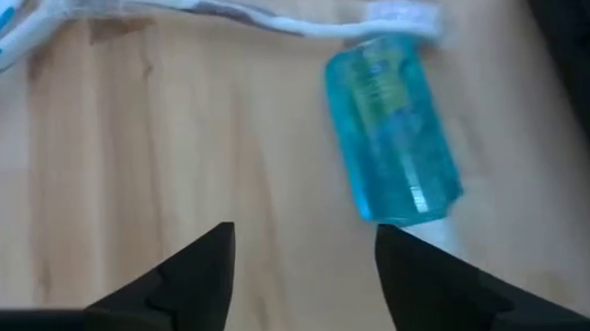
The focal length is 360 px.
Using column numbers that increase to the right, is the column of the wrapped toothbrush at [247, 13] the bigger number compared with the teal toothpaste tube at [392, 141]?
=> No.
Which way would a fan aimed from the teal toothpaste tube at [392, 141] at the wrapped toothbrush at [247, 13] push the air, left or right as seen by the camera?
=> Left.
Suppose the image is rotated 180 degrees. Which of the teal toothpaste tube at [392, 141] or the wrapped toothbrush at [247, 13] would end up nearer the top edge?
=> The teal toothpaste tube.
